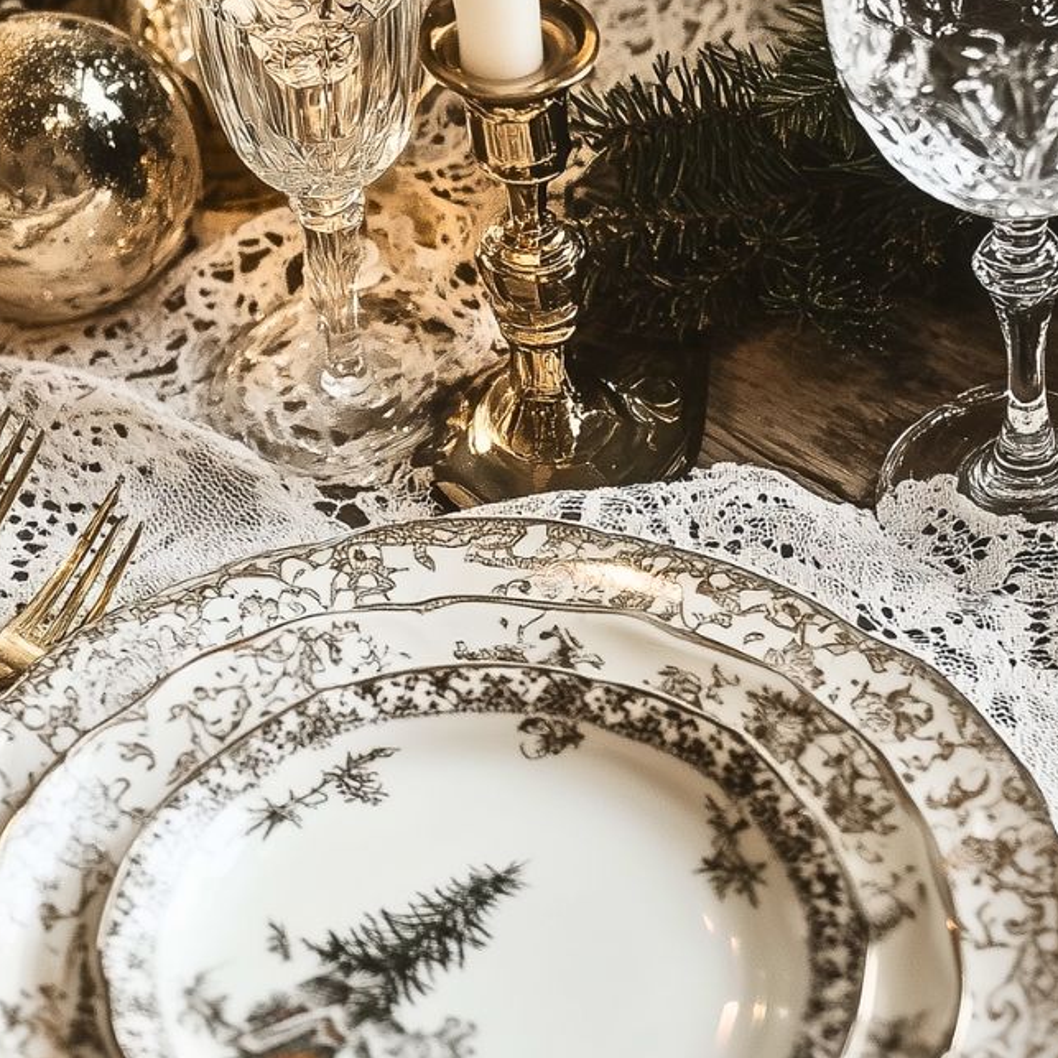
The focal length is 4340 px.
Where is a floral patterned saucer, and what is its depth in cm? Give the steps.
Pixel: (482, 960)
Edge pixels: (104, 971), (869, 948)
Span in the image = √((869 − 104)² + (971 − 948)²) = 765 px
Real span ≈ 16.5 cm
Depth = focal length × real span / span in the image = 4340 × 16.5 / 765 = 93.6 cm
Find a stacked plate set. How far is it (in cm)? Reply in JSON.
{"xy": [463, 1007], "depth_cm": 93.5}
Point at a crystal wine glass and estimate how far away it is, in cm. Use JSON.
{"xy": [1019, 33], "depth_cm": 101.3}
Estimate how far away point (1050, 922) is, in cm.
92.0
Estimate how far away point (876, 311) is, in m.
1.138
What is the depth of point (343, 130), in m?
1.104
